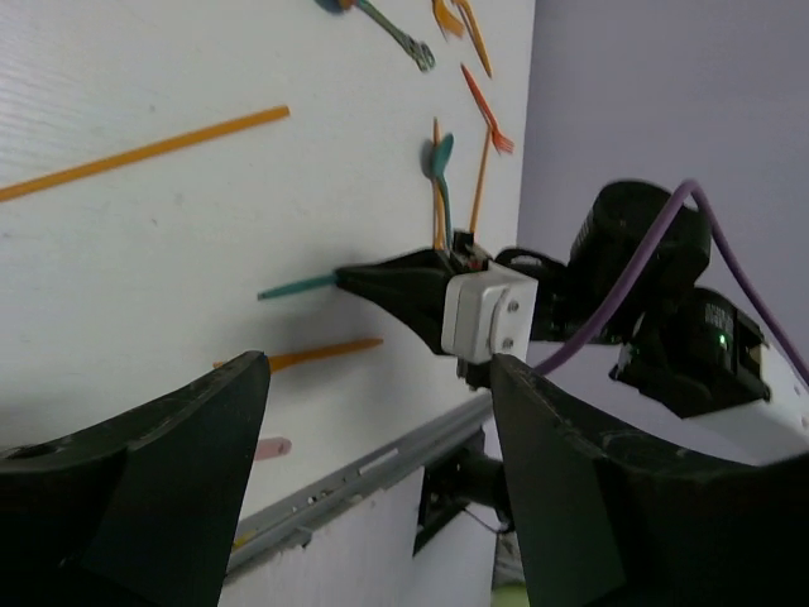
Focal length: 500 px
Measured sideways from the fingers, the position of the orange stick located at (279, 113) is 7.1cm to the left.
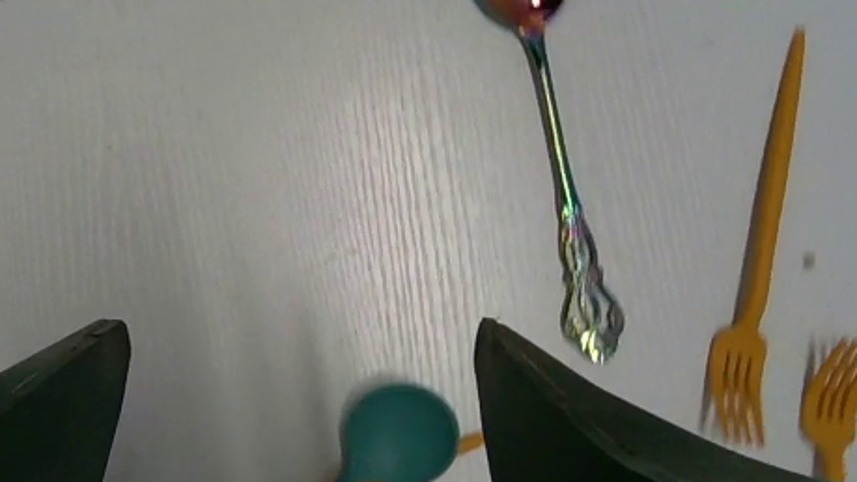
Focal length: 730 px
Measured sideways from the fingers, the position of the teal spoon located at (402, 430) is 3.3cm to the right.
